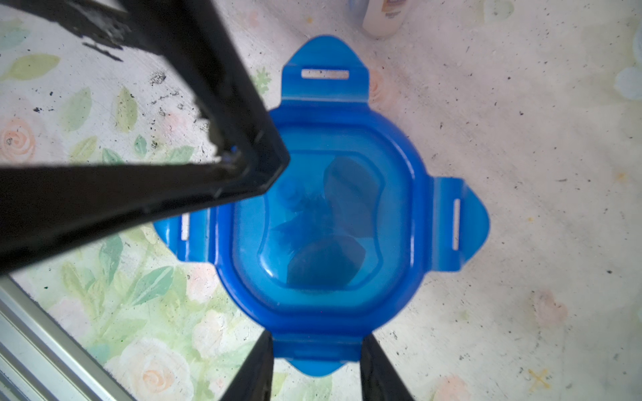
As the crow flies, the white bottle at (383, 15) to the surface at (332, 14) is 5.4 centimeters.
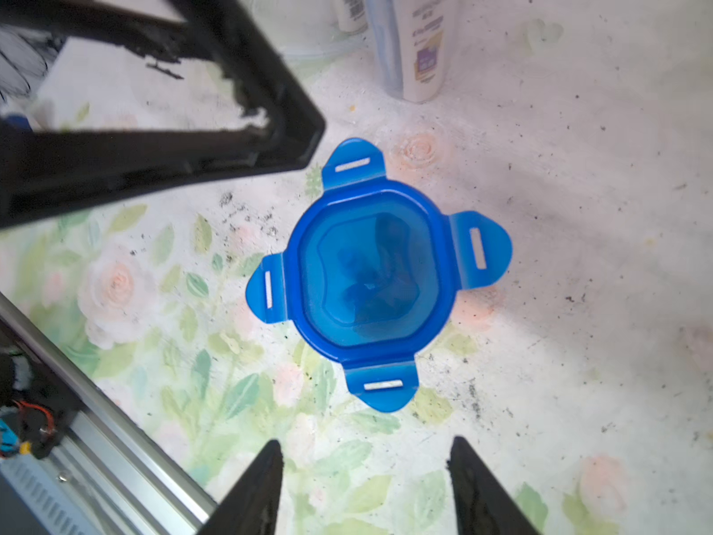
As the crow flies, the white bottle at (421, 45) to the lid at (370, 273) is 22.3 centimeters.
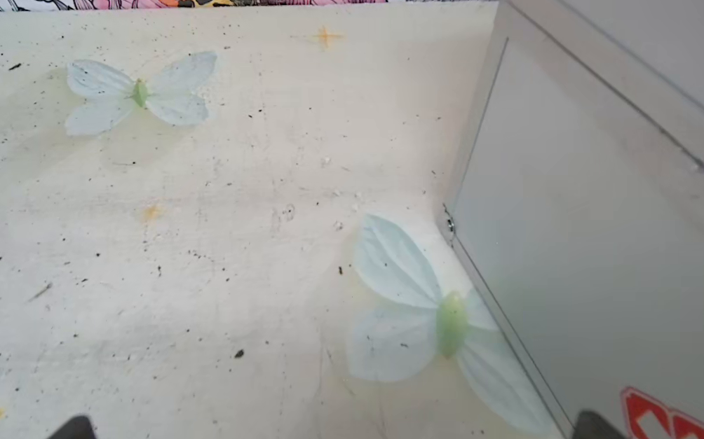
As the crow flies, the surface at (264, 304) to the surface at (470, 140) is 11.5 centimeters.
